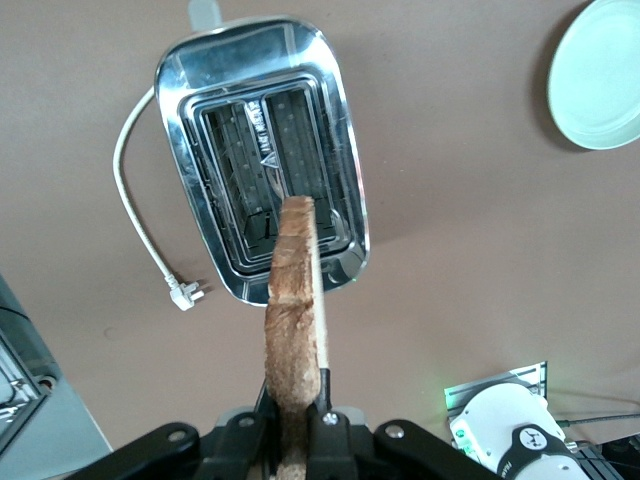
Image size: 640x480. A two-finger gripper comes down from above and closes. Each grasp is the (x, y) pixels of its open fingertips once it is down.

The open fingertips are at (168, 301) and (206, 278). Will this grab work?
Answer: Yes

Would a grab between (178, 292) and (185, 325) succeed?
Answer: No

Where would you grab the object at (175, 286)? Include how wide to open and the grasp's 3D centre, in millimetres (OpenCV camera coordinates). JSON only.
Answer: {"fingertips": [[164, 300], [209, 277]], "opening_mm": 75, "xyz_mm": [-196, 64, 555]}

